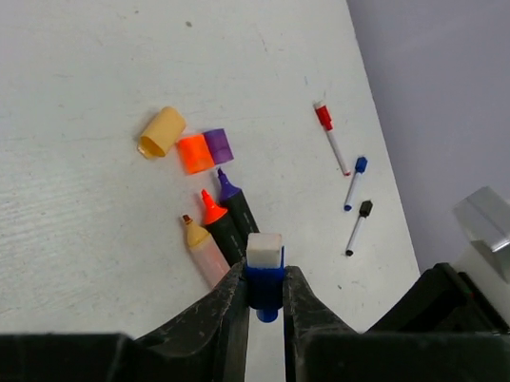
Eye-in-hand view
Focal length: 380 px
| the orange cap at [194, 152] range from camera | 32 centimetres. |
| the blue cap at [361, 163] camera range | 57 centimetres. |
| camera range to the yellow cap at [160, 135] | 29 centimetres. |
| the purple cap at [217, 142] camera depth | 34 centimetres. |
